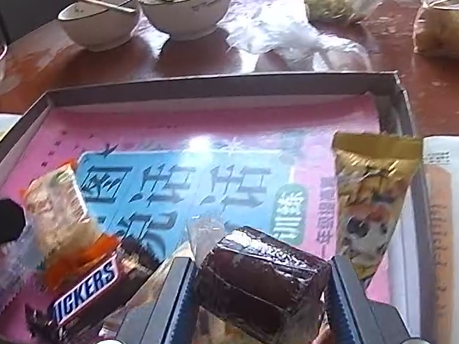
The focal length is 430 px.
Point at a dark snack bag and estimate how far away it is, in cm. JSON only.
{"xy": [262, 285], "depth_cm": 10.2}
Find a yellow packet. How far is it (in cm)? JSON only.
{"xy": [375, 165], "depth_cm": 17.4}
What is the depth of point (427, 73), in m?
0.371
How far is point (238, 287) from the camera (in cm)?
10.4
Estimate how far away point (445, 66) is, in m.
0.377
